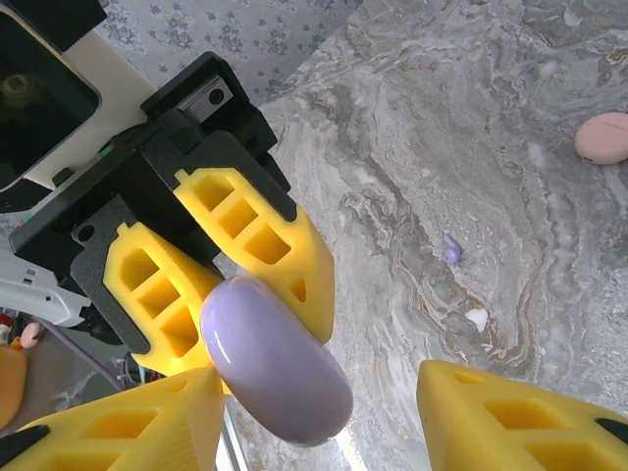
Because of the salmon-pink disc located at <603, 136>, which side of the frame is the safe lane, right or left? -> left
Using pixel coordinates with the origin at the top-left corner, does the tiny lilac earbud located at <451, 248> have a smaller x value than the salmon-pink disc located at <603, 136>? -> yes
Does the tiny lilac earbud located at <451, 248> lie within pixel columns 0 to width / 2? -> no
